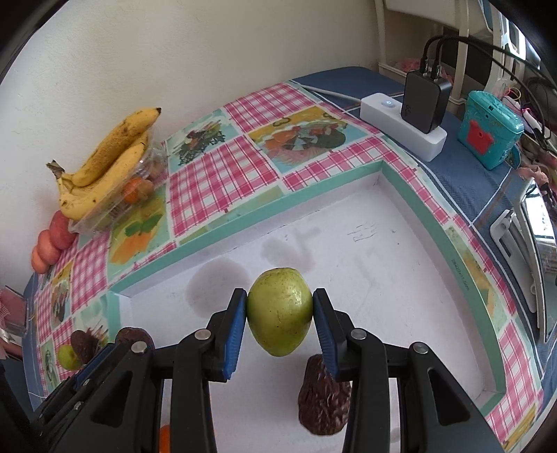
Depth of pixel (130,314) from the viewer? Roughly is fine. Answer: Approximately 18cm
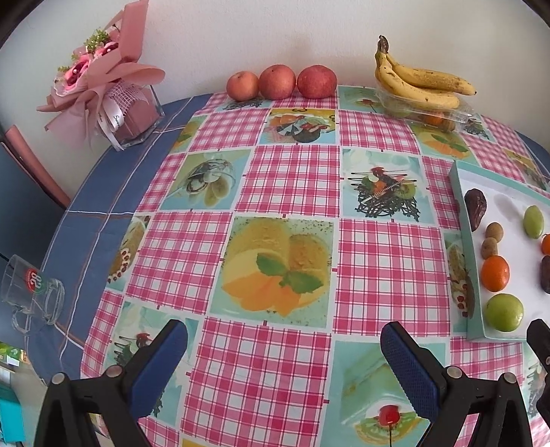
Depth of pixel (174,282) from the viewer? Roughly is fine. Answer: Approximately 24cm
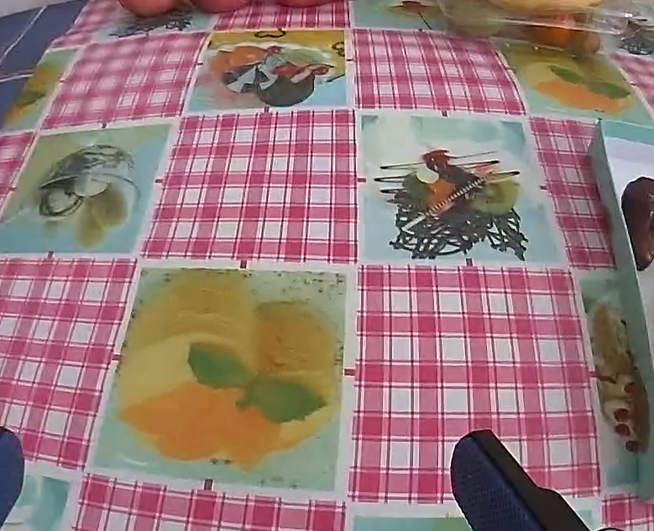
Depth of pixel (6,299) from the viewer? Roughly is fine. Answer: Approximately 26cm
